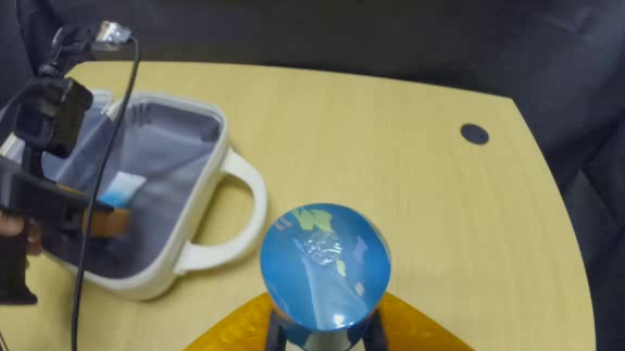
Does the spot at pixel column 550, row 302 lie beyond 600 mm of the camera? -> no
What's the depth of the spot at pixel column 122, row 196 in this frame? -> roughly 438 mm
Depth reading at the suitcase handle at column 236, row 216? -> roughly 434 mm
